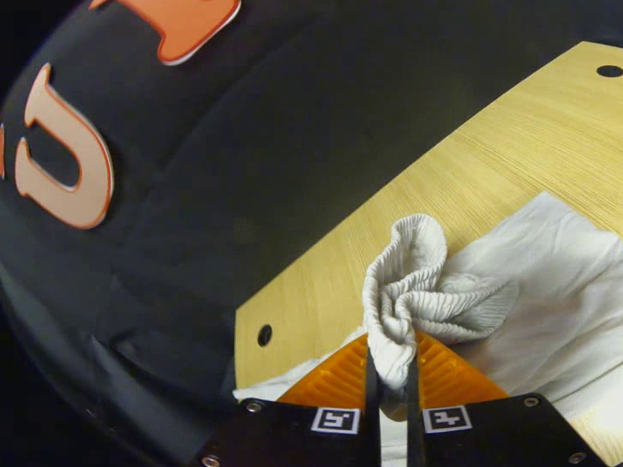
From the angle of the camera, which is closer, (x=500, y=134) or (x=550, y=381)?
(x=550, y=381)

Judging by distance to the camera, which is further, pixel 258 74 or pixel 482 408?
pixel 258 74

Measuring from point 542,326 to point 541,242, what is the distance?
0.301 feet

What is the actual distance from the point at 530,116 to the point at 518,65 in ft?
0.521

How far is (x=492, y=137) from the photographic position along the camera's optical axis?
1.023 feet

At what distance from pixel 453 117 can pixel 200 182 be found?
48.0 centimetres

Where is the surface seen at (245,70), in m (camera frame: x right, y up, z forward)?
(-0.122, 0.274, 0.347)

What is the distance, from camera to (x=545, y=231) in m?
0.179

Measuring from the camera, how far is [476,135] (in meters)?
0.346

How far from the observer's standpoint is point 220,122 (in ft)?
1.337

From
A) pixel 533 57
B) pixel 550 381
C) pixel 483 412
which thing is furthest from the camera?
pixel 533 57

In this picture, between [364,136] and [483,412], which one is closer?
[483,412]

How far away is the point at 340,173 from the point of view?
0.477 meters

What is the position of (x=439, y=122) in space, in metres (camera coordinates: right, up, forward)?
(0.208, 0.215, 0.393)

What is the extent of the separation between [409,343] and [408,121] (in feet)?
1.343

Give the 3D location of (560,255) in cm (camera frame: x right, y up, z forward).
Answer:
(20.0, -2.6, 15.6)

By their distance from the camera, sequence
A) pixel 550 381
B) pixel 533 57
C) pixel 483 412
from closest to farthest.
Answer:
pixel 483 412
pixel 550 381
pixel 533 57

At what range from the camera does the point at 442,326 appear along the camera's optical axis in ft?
0.439

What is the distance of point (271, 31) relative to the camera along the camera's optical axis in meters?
0.301

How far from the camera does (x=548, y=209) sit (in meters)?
0.189

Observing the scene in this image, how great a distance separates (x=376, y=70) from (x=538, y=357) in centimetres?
45.0

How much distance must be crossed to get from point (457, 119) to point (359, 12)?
26.9 centimetres

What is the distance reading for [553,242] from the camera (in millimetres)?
168
